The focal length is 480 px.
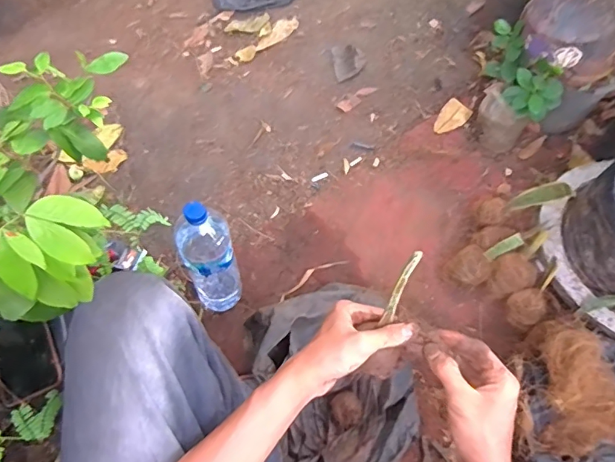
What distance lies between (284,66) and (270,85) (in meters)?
0.07

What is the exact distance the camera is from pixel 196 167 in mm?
1057

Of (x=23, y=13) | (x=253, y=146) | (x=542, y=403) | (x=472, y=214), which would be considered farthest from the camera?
(x=23, y=13)

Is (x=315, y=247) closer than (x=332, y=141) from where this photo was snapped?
Yes

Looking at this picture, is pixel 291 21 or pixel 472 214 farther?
pixel 291 21

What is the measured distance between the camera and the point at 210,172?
1.05m

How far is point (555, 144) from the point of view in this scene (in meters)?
1.03

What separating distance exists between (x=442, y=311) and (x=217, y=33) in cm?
91.6

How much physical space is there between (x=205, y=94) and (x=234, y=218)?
35.7 cm

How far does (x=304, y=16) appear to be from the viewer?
1270 mm

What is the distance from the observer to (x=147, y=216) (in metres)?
0.51

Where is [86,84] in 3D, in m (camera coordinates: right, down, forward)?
(-0.221, -0.146, 0.479)

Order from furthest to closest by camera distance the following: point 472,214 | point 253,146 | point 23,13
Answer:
point 23,13 > point 253,146 > point 472,214

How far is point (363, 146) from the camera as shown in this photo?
1.08 m

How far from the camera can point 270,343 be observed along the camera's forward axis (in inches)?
28.93

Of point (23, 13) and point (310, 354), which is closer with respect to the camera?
point (310, 354)

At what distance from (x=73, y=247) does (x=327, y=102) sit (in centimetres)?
86.2

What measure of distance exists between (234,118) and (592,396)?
2.867 feet

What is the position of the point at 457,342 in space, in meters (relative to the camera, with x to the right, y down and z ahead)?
(0.156, 0.116, 0.498)

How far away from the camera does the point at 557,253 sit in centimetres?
81.8

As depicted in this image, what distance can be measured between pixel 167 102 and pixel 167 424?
0.88 m

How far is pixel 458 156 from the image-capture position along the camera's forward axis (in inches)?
40.54

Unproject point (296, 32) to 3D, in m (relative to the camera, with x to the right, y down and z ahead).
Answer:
(-0.029, -0.514, 1.244)
